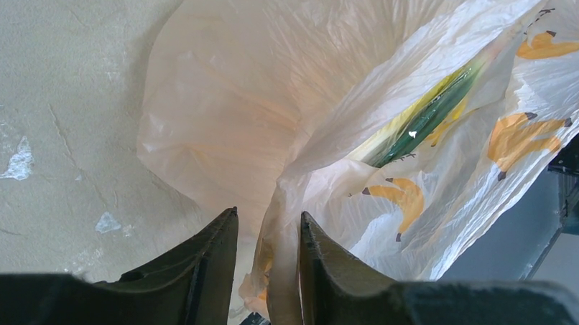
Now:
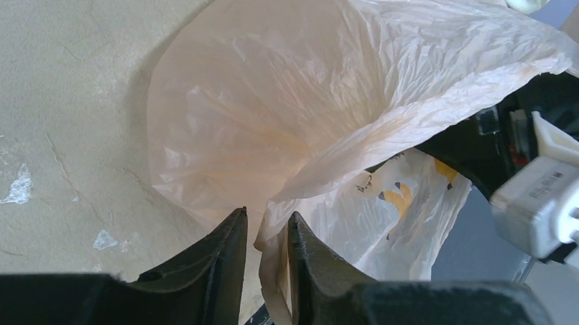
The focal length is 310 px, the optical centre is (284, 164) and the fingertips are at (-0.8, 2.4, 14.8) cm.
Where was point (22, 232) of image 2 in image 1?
[21, 210]
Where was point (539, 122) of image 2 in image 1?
out of view
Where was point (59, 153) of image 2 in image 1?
[63, 128]
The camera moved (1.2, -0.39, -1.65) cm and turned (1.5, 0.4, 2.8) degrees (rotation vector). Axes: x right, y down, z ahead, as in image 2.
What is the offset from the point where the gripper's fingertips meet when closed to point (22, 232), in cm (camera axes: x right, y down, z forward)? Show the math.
Match in image 1: (21, 210)
Lens distortion: small
Without the rotation = (21, 210) rotated by (-1.5, -0.4, -2.8) degrees = (19, 232)
Disparity in x = 19 − 22 = -3 px, too small to triangulate
Estimated depth ≈ 22.4 cm
Right of the camera ≈ -19.2 cm
Down from the camera ≈ 5.0 cm
From the fingertips = (right, down, depth) − fingertips = (-19.2, 5.0, 22.4) − (-0.8, 2.4, 14.8) = (-18.4, 2.6, 7.6) cm
Would the fingertips close on that exact spot? no
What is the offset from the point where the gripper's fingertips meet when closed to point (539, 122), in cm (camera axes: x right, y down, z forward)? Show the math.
Match in image 1: out of view, so can't triangulate
Estimated depth ≈ 17.9 cm
Right of the camera ≈ 15.0 cm
Down from the camera ≈ -2.5 cm
From the fingertips = (right, down, depth) − fingertips = (15.0, -2.5, 17.9) − (-0.8, 2.4, 14.8) = (15.8, -4.9, 3.1) cm
Would the fingertips close on that exact spot? no
